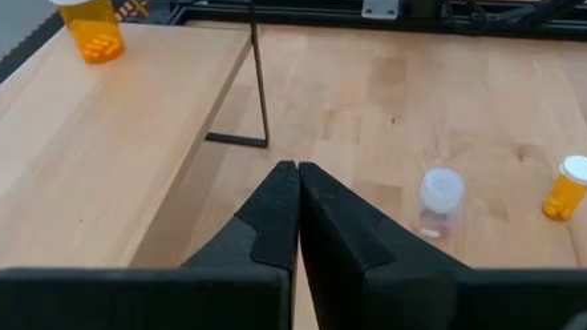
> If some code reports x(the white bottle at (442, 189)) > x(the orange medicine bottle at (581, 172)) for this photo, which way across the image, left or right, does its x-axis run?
left
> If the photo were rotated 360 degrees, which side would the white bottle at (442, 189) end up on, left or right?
right
